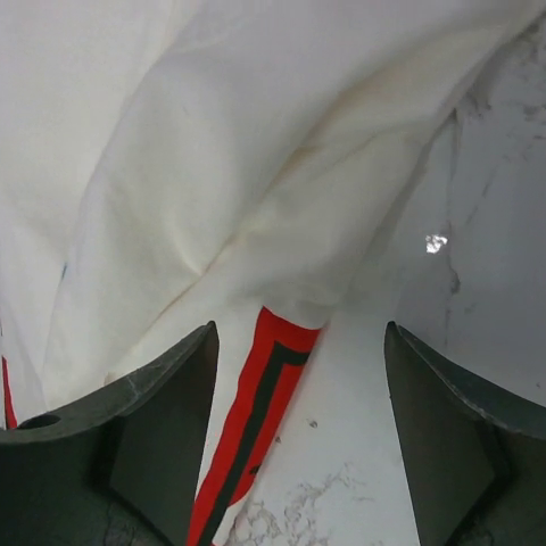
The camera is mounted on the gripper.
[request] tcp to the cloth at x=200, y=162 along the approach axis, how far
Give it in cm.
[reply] Around 4.7cm
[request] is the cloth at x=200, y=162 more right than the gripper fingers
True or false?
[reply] False
